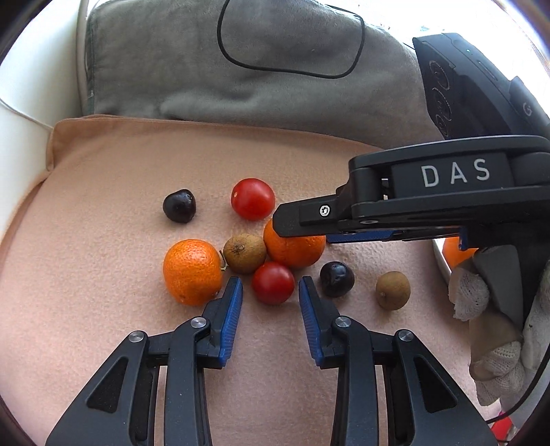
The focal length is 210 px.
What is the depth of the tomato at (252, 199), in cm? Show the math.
Real span ≈ 3.1 cm
Edges: (238, 214), (268, 184)
Span in pixels = sqrt((268 - 238)^2 + (214 - 184)^2) = 42 px
Depth = focal length * real span / span in pixels = 210 * 3.1 / 42 = 15.5 cm
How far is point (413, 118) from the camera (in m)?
0.23
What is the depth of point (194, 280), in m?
0.10
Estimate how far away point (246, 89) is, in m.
0.20
